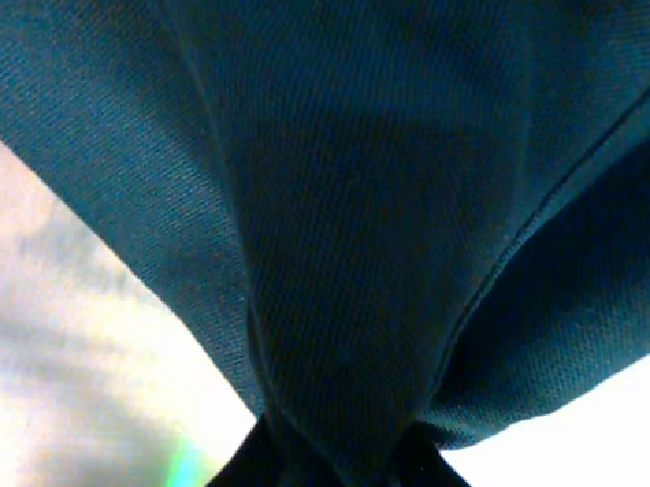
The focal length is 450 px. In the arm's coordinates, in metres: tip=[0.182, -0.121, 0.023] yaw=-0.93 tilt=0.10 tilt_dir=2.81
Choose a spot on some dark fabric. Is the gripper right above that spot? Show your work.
Dark fabric: pixel (424, 188)
Going straight down, the gripper lands at: (331, 398)
Error right in the picture ≈ 0.018 m
Error up in the picture ≈ 0.040 m
Picture right, in the arm's axes = (cos(yaw), sin(yaw)) = (cos(-0.93), sin(-0.93)) = (0.598, -0.802)
Picture up, in the arm's axes = (-sin(yaw), cos(yaw)) = (0.802, 0.598)
Move = error right × picture right + error up × picture up = 0.018 × (0.598, -0.802) + 0.040 × (0.802, 0.598) = (0.043, 0.009) m
Target = tip + move = (0.182, -0.121) + (0.043, 0.009) = (0.225, -0.112) m
Length of the move = √(0.043² + 0.009²) = 0.044 m
Lined up (within 0.02 m)? 0.044 ≥ 0.02, so no
